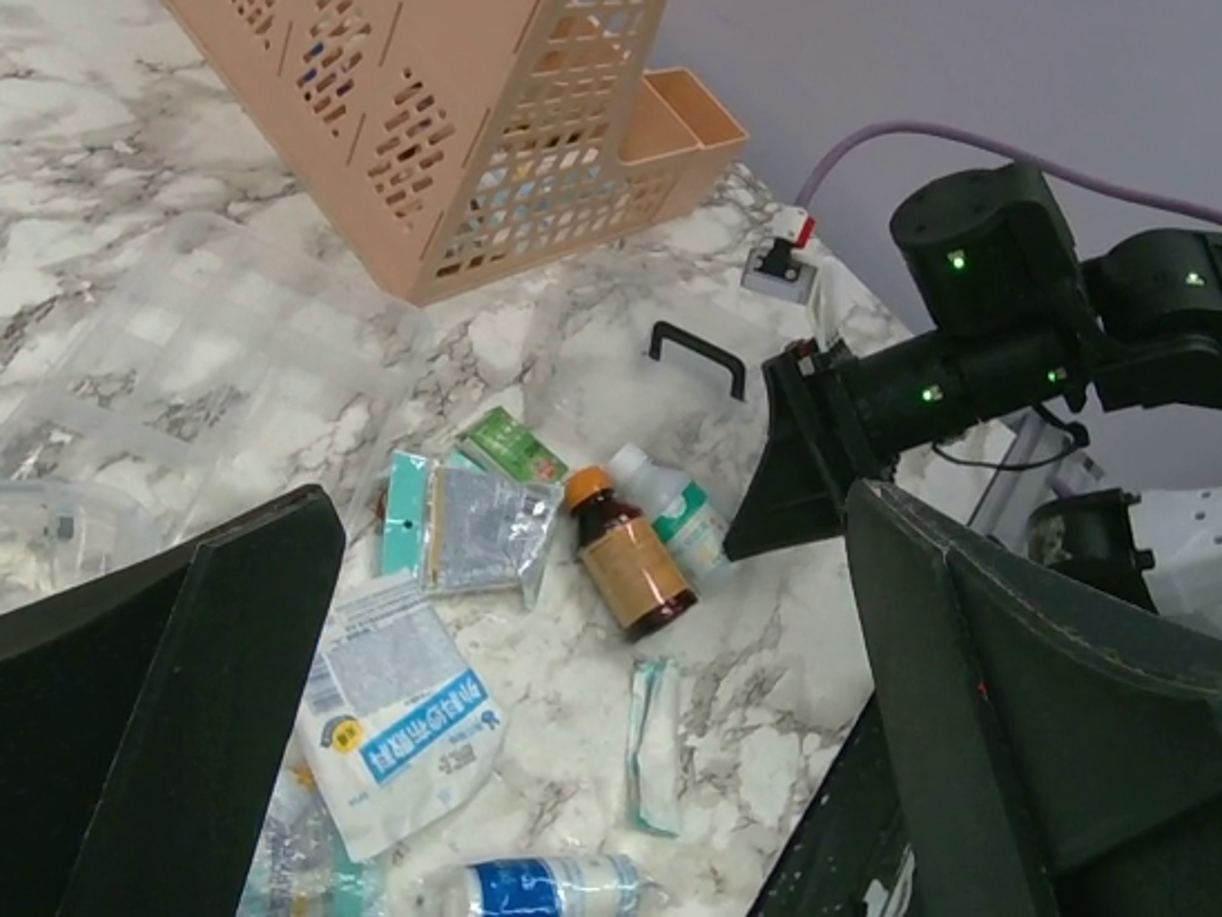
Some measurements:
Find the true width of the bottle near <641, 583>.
1.7 inches
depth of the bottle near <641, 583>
It's about 18.7 inches away.
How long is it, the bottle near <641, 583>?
Around 3.9 inches long.
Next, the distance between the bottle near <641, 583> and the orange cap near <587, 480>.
Around 2.7 inches, point to point.
